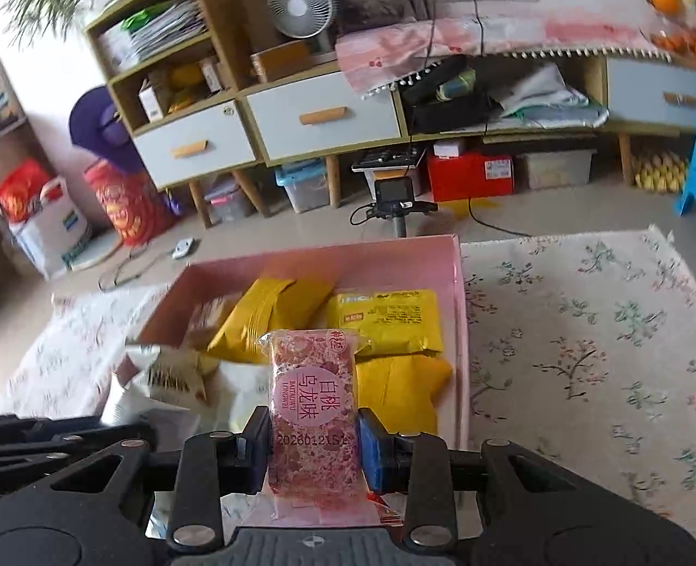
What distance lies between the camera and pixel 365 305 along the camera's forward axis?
29.3 cm

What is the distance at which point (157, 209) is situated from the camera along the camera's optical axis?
1325 mm

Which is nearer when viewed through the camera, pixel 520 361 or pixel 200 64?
pixel 520 361

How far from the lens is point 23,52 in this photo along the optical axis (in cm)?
107.5

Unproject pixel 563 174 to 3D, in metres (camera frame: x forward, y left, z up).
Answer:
(0.976, -0.597, 0.309)

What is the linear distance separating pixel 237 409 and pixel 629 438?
0.25 meters

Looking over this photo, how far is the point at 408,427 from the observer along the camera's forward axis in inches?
7.10

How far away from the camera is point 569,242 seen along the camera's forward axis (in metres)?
0.34

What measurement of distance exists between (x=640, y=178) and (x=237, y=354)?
3.891ft

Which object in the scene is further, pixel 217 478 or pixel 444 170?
pixel 444 170

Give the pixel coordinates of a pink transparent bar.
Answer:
(314, 409)

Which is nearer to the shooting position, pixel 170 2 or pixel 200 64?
pixel 170 2

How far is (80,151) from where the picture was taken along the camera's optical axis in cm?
138.1

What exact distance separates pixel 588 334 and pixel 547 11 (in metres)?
1.12

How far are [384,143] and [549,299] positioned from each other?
799 mm

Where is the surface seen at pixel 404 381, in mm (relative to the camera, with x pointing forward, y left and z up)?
(210, -31, -52)

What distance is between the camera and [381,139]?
98.8cm

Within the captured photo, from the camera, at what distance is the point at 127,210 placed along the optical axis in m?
1.28
